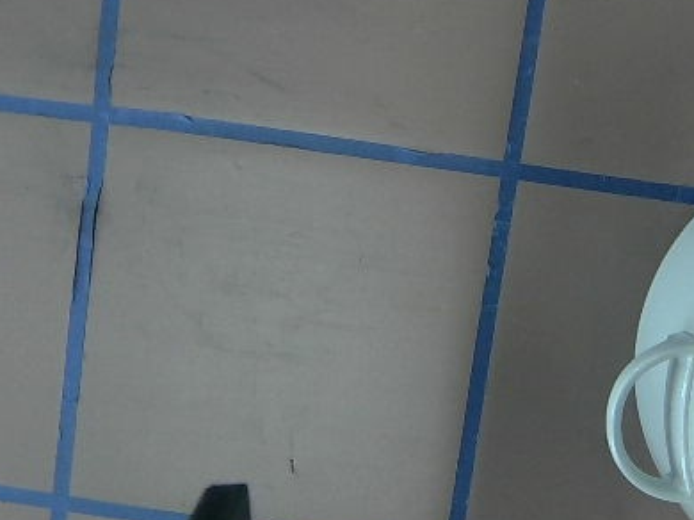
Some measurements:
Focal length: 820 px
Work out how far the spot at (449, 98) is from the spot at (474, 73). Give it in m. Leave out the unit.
0.020
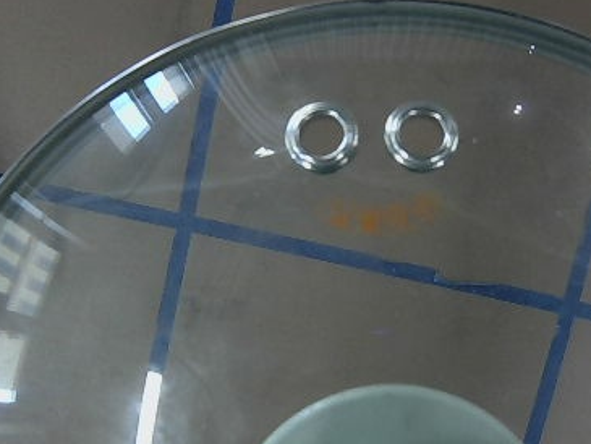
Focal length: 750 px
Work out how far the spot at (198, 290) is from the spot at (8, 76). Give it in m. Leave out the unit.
0.170
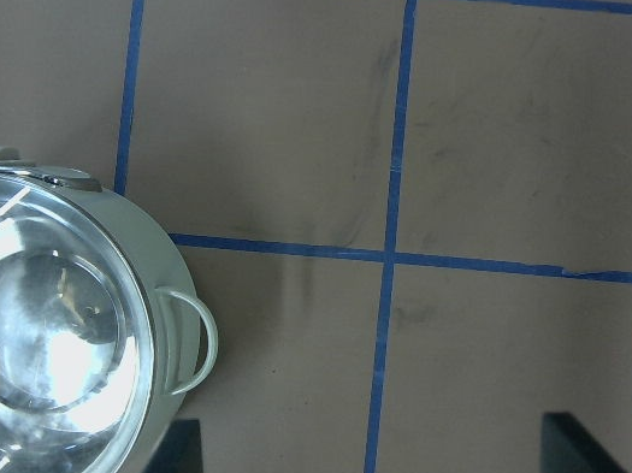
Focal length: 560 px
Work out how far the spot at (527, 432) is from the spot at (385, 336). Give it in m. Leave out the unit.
0.152
